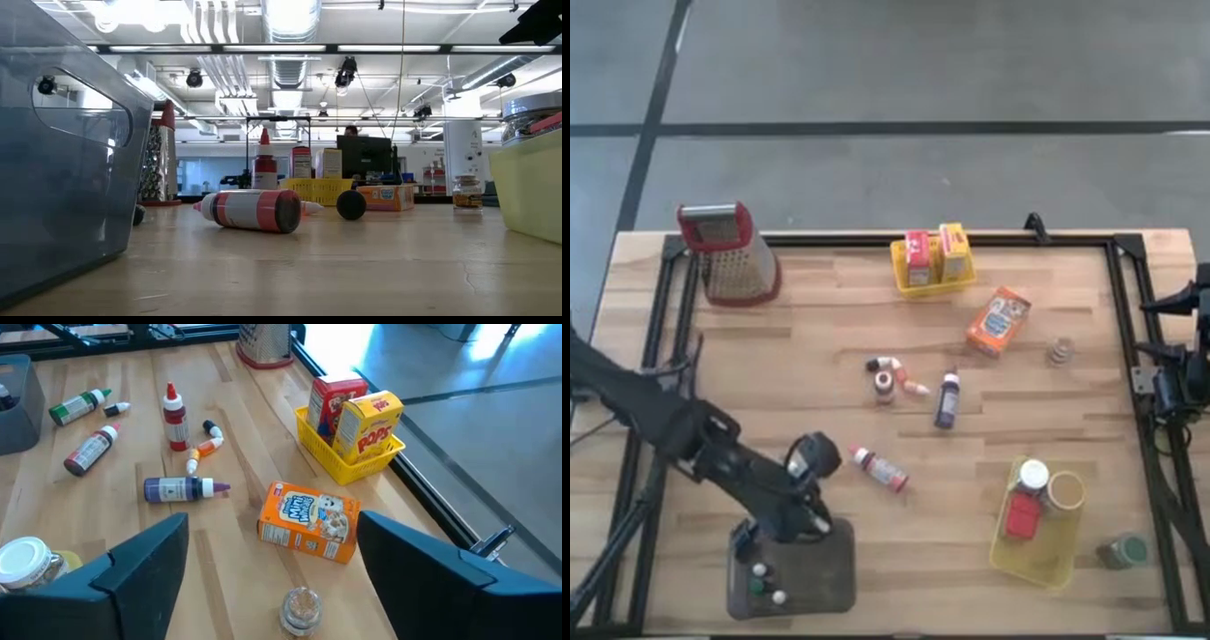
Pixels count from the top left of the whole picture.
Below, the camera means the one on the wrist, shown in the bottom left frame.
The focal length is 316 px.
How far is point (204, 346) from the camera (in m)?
0.807
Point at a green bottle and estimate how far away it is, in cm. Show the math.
Pixel: (81, 405)
Edges: (53, 419), (109, 389)
Size in pixels = sqrt((109 - 53)^2 + (419 - 389)^2) = 64 px
Physical size: about 11.9 cm
Depth = focal length * physical size / size in pixels = 316 * 11.9 / 64 = 58.8 cm
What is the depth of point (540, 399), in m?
2.258
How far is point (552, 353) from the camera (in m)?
2.772
